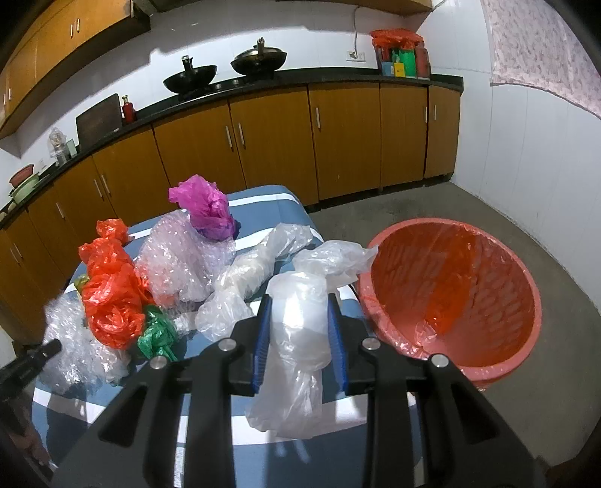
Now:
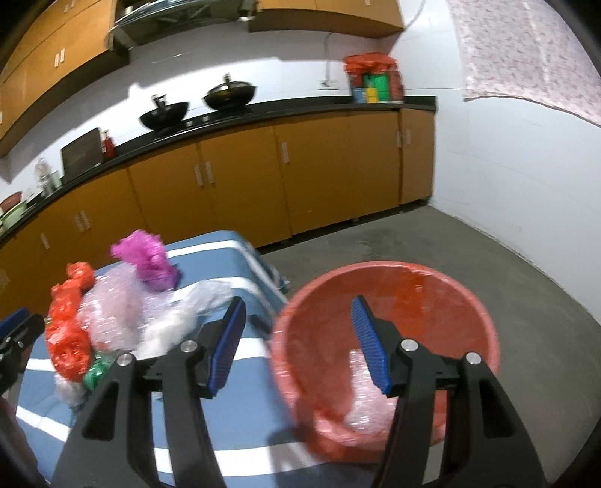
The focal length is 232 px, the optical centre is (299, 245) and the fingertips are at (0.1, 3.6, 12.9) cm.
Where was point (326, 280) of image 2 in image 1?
[395, 230]
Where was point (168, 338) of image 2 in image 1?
[247, 285]
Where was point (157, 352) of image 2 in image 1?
[238, 300]
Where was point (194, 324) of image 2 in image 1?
[272, 270]
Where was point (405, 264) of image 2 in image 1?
[459, 222]
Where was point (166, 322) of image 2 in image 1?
[245, 267]
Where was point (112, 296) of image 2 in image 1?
[176, 241]
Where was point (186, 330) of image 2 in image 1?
[266, 276]
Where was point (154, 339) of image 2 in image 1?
[230, 287]
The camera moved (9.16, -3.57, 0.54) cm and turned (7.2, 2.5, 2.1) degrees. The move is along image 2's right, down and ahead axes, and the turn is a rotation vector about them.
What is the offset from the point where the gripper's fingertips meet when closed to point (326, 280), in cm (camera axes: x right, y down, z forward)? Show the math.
Same point in image 1: (395, 230)
Lens distortion: too large to triangulate
Depth by eye: about 32.9 cm
Right of the camera: about 3.9 cm
Down from the camera: about 5.1 cm
From the fingertips = (right, down, depth) - fingertips = (3.9, 5.1, 32.9) - (0.1, 3.6, 12.9) = (3.8, 1.5, 20.0) cm
Would the fingertips close on that exact spot? no
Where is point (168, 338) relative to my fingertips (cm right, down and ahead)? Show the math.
Same point in image 1: (247, 285)
Lens distortion: too large to triangulate
Depth by eye: about 22.7 cm
Right of the camera: about -15.6 cm
Down from the camera: about 11.1 cm
From the fingertips = (right, down, depth) - fingertips = (-15.6, 11.1, 22.7) - (0.1, 3.6, 12.9) = (-15.7, 7.5, 9.8) cm
Would the fingertips close on that exact spot? no
